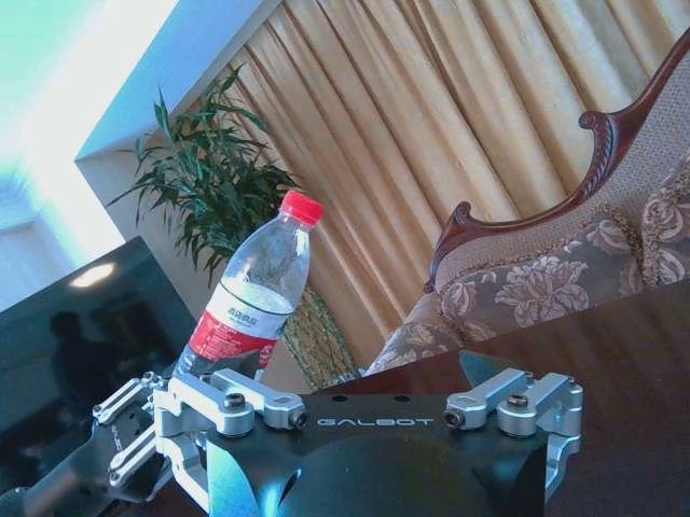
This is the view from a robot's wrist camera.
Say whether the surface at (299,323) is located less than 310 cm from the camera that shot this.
Yes
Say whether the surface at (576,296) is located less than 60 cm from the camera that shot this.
No
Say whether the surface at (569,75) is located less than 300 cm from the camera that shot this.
Yes
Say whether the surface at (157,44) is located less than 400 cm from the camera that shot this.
Yes
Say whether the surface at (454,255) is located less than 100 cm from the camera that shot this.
No
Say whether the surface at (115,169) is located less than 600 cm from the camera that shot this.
Yes
